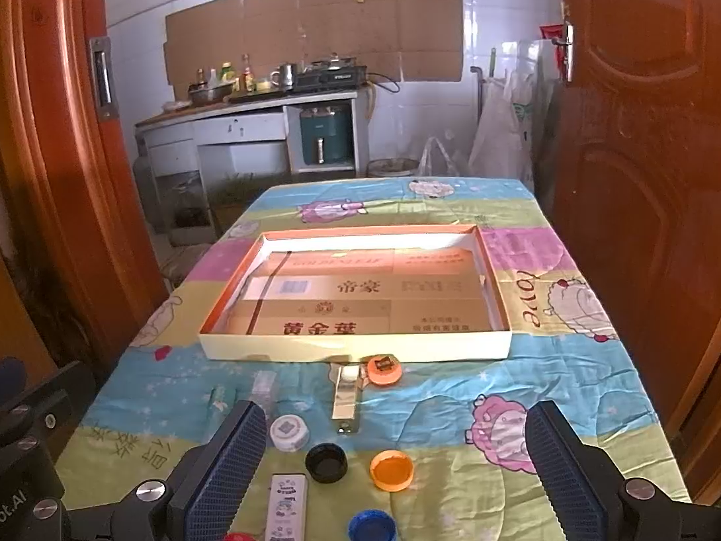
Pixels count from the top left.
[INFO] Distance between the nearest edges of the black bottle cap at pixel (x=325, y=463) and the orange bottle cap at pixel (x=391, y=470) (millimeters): 19 mm
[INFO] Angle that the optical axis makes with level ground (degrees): 30°
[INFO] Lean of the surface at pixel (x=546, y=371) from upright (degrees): 90°
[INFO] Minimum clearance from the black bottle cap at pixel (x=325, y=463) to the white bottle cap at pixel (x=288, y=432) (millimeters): 15 mm
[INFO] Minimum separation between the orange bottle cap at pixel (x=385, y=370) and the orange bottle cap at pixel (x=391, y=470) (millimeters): 76 mm
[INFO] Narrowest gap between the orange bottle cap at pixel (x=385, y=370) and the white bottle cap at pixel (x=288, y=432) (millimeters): 73 mm
